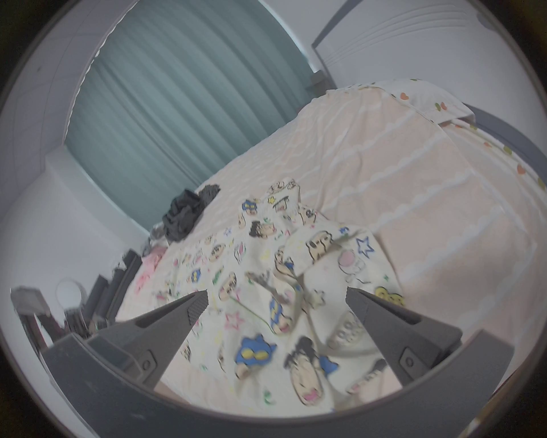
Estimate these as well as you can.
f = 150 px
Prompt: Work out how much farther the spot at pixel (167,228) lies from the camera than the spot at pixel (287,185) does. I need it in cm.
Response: 24.2

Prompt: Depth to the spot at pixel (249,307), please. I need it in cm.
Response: 18.6

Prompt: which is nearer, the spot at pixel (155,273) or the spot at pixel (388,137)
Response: spot at pixel (388,137)

